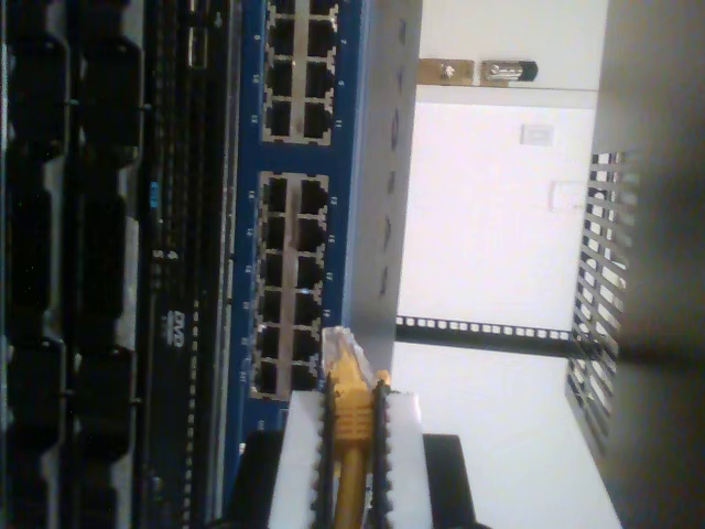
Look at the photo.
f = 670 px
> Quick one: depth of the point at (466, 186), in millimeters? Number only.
2662
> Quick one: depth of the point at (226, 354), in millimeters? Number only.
261
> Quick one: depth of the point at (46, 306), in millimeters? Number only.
254
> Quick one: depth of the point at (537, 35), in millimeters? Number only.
2791
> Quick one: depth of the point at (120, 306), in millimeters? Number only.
250
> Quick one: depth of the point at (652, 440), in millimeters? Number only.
373
